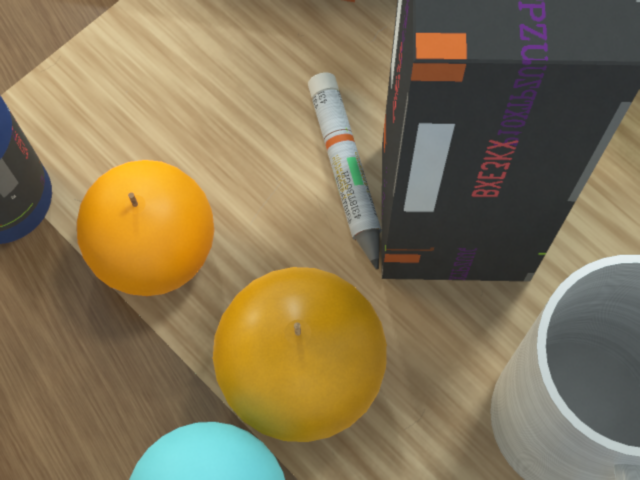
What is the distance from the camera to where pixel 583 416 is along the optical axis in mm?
474

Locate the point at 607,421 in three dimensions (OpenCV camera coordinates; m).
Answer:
(0.128, 0.081, 0.474)

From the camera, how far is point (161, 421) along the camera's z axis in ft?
1.574

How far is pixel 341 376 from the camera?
423 millimetres

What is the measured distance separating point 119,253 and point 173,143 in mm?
92

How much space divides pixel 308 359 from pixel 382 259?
91mm

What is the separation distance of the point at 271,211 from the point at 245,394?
0.378 ft

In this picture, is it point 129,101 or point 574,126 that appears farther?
point 129,101

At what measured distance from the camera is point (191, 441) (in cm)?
41.8

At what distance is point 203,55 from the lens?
54.5 cm

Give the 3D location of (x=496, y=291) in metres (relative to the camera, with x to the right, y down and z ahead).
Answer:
(0.083, 0.024, 0.499)

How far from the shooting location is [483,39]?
31.3 cm

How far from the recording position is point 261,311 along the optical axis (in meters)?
0.429

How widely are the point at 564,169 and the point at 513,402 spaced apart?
0.100m

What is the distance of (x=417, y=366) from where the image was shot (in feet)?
1.598

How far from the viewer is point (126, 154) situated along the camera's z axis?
1.724 feet

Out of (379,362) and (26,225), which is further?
(26,225)

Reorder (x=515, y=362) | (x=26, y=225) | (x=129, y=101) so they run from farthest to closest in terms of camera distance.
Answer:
(x=129, y=101)
(x=26, y=225)
(x=515, y=362)

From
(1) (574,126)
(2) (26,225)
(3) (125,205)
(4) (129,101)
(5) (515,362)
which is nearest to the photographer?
(1) (574,126)

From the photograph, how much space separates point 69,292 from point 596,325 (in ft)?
0.792

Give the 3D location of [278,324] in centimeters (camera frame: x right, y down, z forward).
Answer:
(-1.7, 3.4, 42.5)

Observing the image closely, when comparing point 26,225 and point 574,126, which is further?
point 26,225

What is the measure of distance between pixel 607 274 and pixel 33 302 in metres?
0.264
